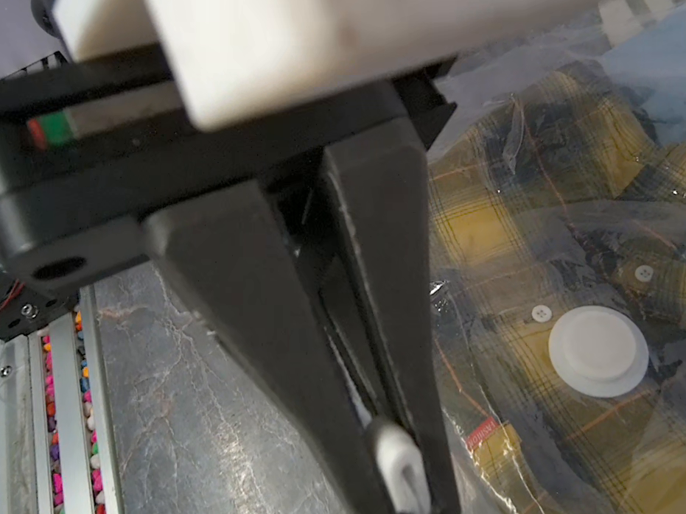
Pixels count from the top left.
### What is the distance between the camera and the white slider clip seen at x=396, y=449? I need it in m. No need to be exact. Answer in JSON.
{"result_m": 0.10}

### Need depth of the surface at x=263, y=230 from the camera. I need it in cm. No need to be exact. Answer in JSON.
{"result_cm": 9}

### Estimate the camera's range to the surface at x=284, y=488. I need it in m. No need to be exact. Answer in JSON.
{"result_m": 0.34}

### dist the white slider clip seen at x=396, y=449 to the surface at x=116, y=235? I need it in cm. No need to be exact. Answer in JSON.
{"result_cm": 6}

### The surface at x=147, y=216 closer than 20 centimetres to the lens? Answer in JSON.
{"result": true}

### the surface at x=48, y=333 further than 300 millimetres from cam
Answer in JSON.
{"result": true}

